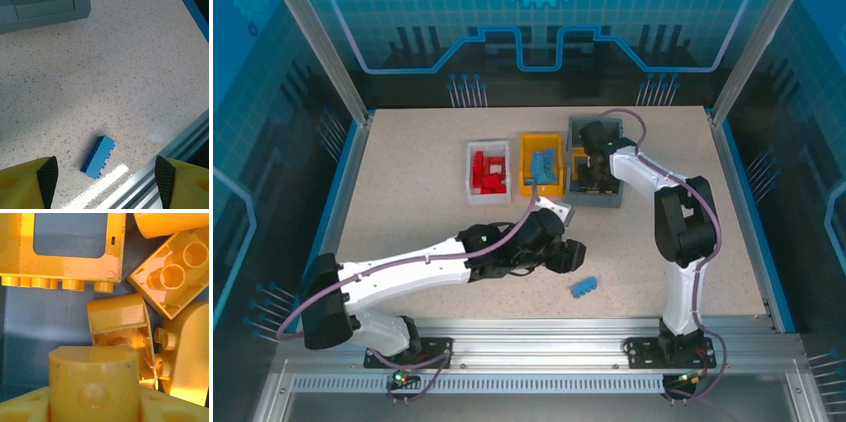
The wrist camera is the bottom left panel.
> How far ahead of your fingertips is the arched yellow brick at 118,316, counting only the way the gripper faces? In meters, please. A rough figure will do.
0.03
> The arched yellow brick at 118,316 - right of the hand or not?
Yes.
